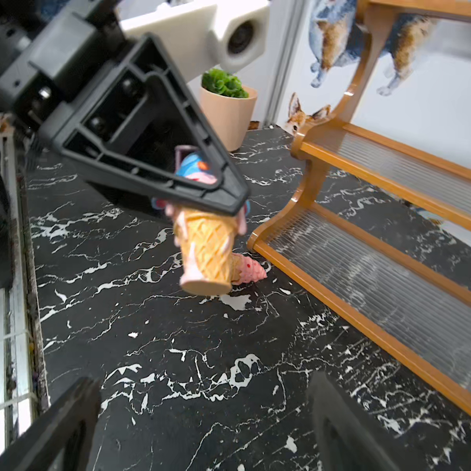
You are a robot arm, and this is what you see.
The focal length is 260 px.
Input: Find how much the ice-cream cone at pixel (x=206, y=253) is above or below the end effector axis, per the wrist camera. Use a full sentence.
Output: In the tool frame, the up-or-down offset from the tool line to the ice-cream cone at pixel (x=206, y=253) is 33 mm up.
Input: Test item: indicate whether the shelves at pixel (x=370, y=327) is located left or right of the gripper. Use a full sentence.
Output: In the photo, the shelves at pixel (x=370, y=327) is found to the right of the gripper.
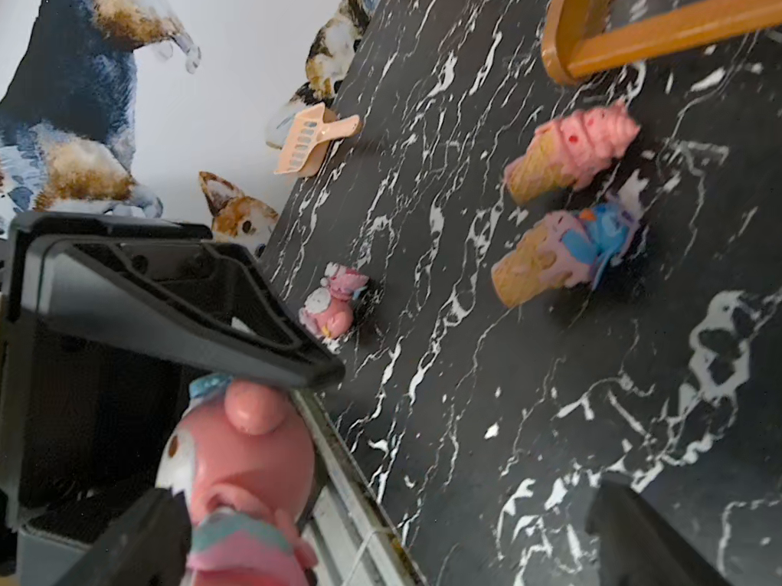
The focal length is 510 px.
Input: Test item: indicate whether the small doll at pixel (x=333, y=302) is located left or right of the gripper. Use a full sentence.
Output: In the photo, the small doll at pixel (x=333, y=302) is found to the left of the gripper.
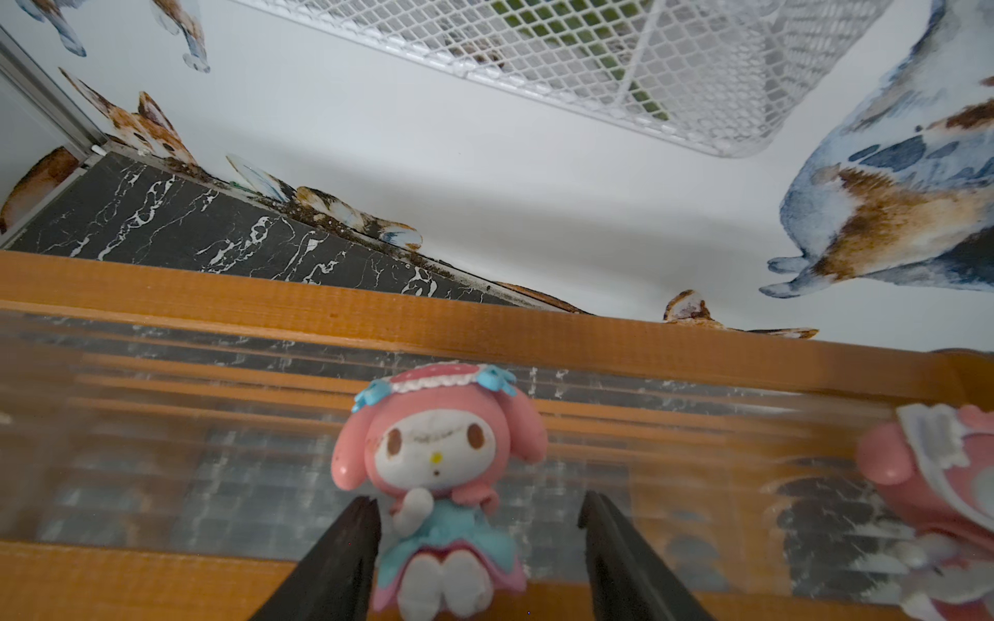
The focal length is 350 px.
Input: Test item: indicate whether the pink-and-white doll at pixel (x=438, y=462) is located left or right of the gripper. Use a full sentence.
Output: In the photo, the pink-and-white doll at pixel (x=438, y=462) is found to the left of the gripper.
